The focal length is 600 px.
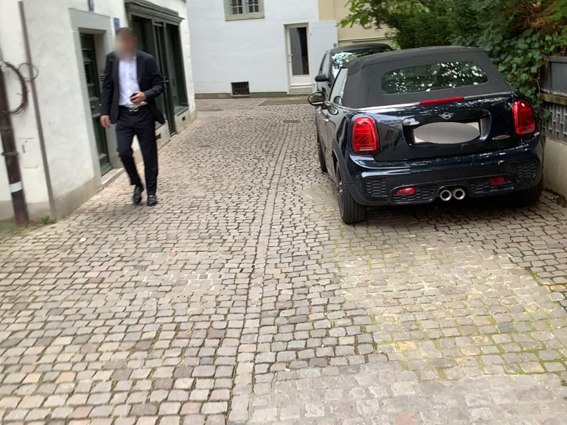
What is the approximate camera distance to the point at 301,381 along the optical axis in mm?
2778

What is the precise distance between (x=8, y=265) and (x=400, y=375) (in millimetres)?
3339

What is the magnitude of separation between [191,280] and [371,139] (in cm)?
174

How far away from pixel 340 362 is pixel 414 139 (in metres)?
2.26

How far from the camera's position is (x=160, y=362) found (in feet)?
10.1

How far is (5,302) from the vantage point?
3.98 metres

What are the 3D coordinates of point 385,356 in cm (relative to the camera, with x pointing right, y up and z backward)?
(49, -69, -291)

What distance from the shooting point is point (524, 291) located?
3.41m

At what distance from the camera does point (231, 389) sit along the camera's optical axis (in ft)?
9.10

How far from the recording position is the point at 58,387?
291 cm

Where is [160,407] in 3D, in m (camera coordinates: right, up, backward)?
(-0.54, -0.86, -2.69)

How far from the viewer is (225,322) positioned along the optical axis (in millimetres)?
3473

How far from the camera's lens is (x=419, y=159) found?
4.60 metres

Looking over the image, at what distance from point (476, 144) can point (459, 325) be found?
6.60 ft

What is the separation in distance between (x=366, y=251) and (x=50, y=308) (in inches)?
85.0

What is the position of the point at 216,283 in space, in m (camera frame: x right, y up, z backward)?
(-0.45, -0.48, -4.07)

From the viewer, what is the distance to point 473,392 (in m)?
2.54
